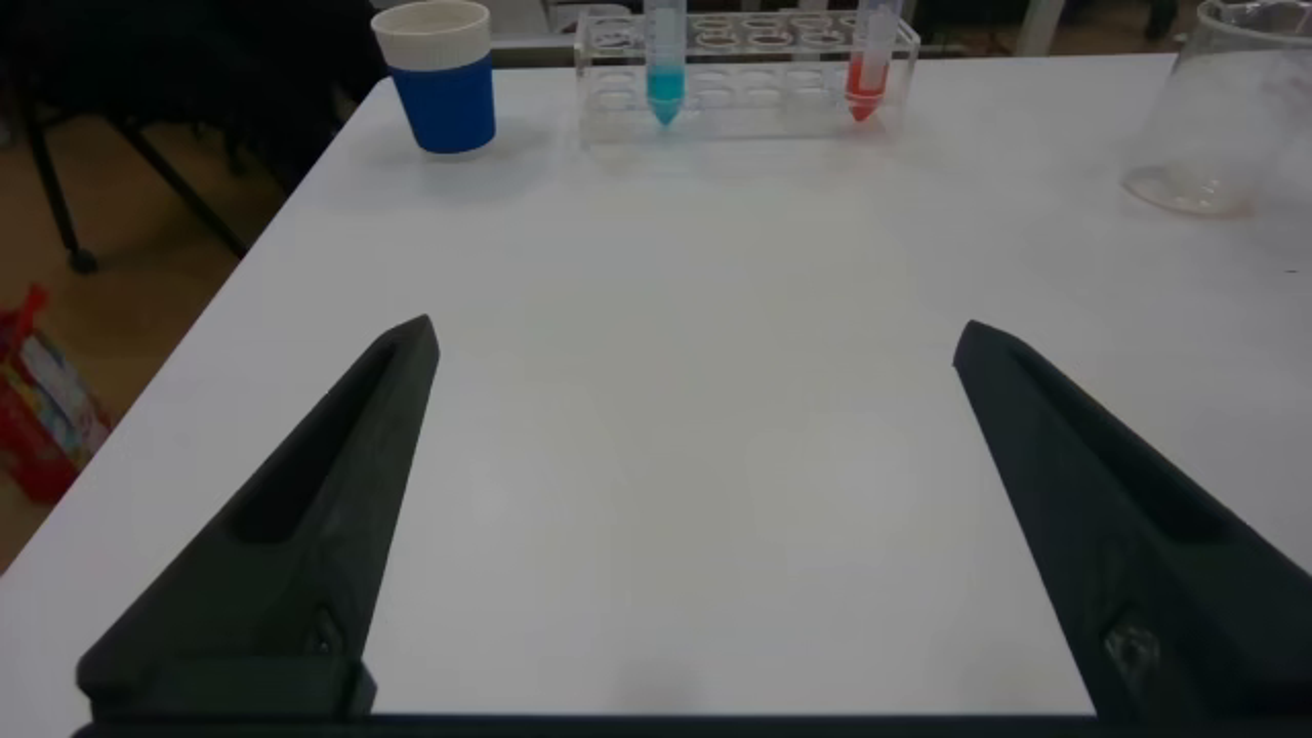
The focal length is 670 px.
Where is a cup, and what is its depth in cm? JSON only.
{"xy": [435, 37], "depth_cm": 41.6}
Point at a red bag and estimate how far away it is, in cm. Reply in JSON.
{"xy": [52, 417], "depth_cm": 105.4}
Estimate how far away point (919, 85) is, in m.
0.570
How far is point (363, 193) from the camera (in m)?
0.452
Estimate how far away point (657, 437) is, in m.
0.290
